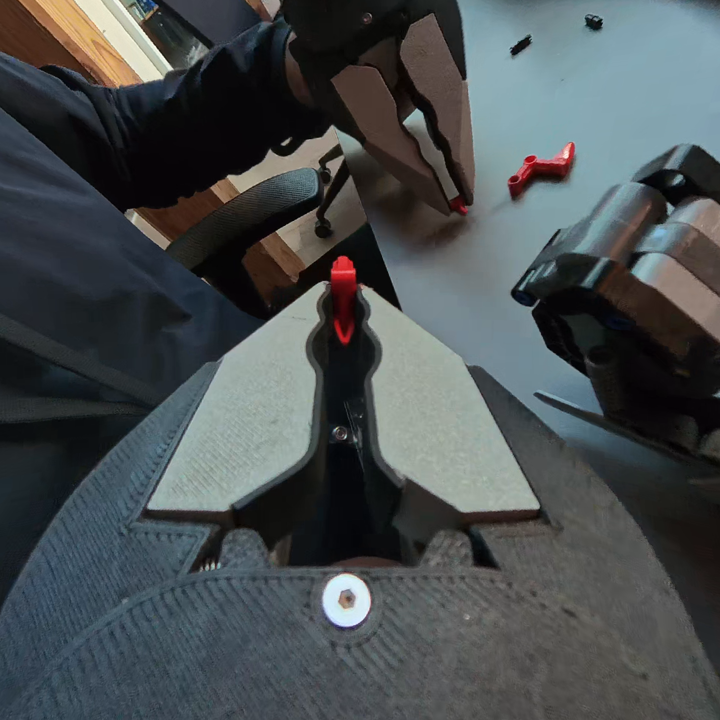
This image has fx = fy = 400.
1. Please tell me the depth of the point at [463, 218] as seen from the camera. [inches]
It's 9.1 inches away.
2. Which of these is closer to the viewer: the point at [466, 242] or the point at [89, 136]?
The closer one is the point at [466, 242].
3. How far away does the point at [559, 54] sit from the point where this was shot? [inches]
Around 10.4 inches.
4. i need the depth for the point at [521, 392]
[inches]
It's roughly 6.6 inches from the lens.
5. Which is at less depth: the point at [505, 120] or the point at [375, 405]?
Should be the point at [375, 405].
